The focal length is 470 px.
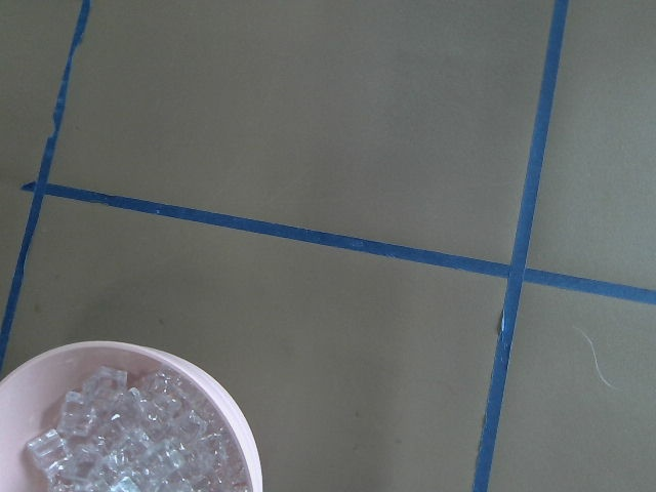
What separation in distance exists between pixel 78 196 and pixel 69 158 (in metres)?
0.036

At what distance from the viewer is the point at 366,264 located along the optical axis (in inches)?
14.53

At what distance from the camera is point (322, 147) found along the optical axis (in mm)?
383

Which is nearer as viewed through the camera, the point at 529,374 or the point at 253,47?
the point at 529,374

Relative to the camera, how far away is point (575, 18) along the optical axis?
365 millimetres

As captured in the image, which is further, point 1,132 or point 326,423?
point 1,132

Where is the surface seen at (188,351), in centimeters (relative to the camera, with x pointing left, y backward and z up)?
(11.4, -38.2, -8.6)

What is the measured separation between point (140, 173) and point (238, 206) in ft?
0.300

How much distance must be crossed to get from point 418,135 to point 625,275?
183 millimetres

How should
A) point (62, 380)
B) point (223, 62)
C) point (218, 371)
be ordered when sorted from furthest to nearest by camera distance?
point (223, 62) → point (218, 371) → point (62, 380)

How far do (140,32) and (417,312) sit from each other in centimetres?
33.8

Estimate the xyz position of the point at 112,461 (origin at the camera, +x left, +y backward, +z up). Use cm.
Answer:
(15.3, -33.4, -15.4)

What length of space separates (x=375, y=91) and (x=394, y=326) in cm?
18.7

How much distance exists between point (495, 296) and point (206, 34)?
0.322m

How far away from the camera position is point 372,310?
0.365 m

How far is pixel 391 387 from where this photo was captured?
35.7cm

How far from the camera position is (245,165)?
391mm

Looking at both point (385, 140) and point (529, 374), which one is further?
point (385, 140)

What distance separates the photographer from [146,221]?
15.67 inches

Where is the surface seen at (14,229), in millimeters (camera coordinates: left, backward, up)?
(276, -414, 13)

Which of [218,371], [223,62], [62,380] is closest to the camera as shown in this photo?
[62,380]

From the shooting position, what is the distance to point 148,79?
16.16 inches

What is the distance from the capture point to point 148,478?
328mm
